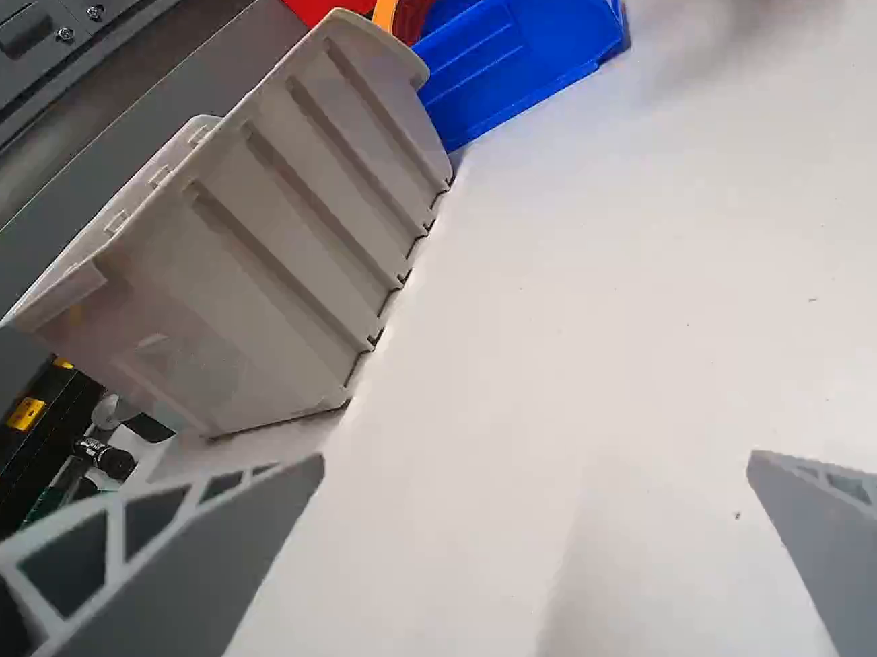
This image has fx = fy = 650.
- Width across the beige box, please. Give it in cm. Roughly is fine. Format: JSON
- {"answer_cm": 23}
- What distance is the beige box from the camera at, in cm? Roughly is fine. Format: JSON
- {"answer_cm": 28}
